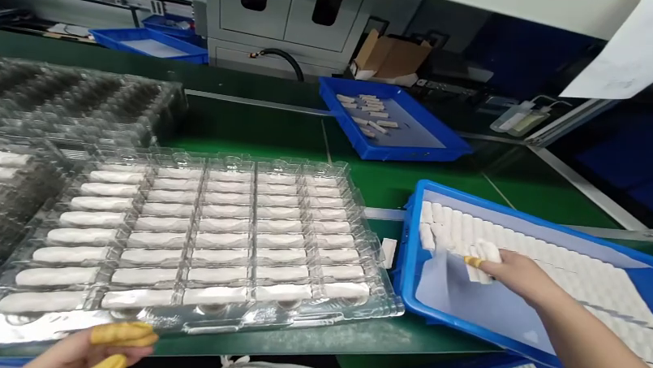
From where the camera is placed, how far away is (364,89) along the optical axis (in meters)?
1.077

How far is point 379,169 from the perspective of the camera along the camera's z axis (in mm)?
794

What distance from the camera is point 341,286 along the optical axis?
0.381 metres

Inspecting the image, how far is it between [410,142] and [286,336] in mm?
788

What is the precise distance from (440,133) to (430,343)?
31.22 inches

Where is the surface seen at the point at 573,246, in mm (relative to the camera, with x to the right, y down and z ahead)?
(599, 202, 708)

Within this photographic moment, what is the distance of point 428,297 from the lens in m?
0.444

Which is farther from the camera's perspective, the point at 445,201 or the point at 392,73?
the point at 392,73

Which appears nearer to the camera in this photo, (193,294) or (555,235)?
(193,294)

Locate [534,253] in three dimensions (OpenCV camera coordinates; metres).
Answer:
(0.479, 0.215, 0.661)

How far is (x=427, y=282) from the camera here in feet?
1.534

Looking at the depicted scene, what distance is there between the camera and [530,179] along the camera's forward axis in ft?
4.137

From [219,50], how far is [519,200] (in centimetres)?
186.2

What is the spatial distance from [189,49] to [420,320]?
1916 millimetres

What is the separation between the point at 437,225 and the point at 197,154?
56.4 cm

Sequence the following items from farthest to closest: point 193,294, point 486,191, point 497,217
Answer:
point 486,191 → point 497,217 → point 193,294

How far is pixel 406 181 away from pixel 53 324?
0.820 metres

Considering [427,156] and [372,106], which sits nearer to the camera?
[427,156]

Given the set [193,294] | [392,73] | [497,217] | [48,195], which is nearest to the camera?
[193,294]

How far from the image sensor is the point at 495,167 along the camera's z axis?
1.386 metres

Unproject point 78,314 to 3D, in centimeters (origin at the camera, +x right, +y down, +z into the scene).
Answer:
(-26.3, 18.4, 23.8)

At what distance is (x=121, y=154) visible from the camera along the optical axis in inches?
15.93

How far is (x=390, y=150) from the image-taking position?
2.445 ft
